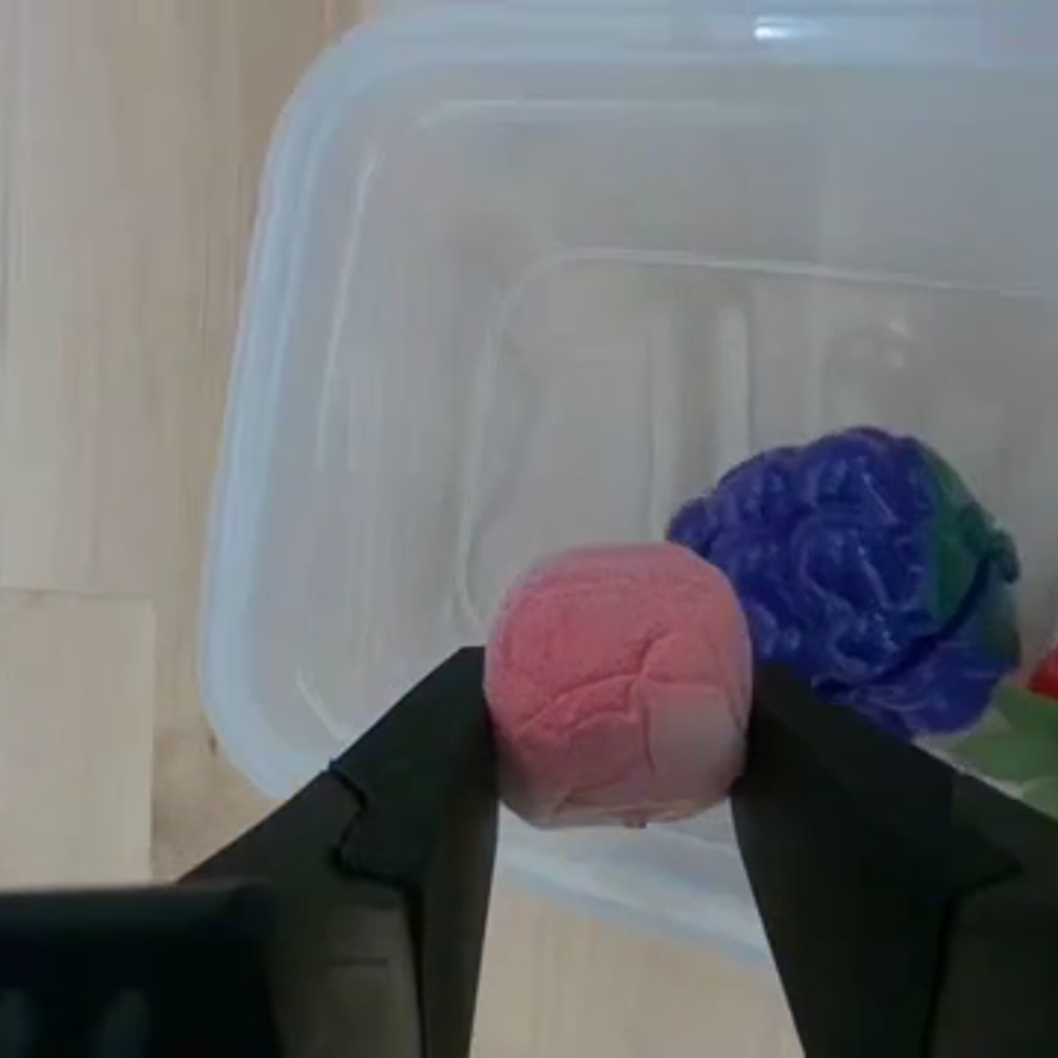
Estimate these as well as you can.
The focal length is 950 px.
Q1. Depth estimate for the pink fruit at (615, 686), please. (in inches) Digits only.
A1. 3.4

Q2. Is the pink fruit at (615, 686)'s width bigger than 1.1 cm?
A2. yes

